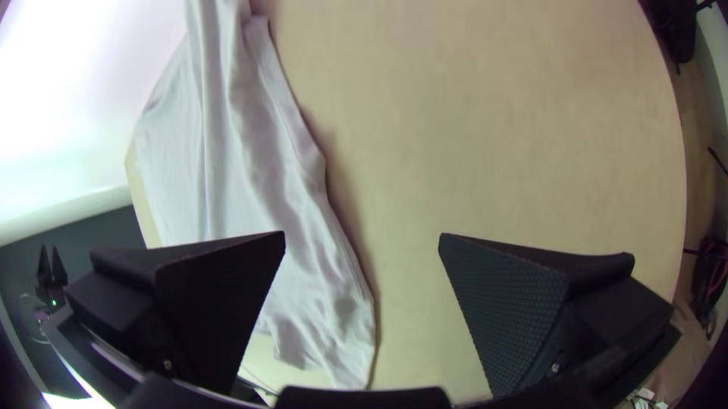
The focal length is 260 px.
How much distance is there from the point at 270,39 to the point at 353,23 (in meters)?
0.10

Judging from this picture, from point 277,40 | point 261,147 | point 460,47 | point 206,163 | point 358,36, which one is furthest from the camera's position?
point 206,163

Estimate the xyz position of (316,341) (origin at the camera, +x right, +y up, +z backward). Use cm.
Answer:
(-6.4, -23.3, -30.1)

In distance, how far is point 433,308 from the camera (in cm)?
21.7

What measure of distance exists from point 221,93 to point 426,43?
0.858 feet

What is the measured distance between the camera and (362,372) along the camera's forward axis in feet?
0.91

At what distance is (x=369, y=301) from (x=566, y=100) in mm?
255

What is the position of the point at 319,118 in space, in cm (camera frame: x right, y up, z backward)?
(-3.9, 5.0, -23.4)

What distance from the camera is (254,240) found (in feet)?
0.27

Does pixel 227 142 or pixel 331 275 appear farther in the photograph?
pixel 227 142

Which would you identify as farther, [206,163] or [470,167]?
[206,163]

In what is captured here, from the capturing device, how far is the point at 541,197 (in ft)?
0.53

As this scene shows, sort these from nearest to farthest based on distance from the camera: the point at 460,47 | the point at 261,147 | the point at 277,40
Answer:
1. the point at 460,47
2. the point at 277,40
3. the point at 261,147

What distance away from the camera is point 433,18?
17.2cm

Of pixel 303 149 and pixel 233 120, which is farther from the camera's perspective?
pixel 233 120

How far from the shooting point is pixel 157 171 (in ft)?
1.49

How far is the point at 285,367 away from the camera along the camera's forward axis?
366 mm

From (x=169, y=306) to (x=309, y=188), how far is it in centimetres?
21.1

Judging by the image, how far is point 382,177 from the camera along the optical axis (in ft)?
0.71

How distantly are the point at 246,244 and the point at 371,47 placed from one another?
182mm

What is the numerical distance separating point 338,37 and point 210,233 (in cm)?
34.1

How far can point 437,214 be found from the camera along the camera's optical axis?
0.20m

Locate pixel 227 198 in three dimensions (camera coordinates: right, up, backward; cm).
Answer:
(-18.5, -3.6, -32.2)
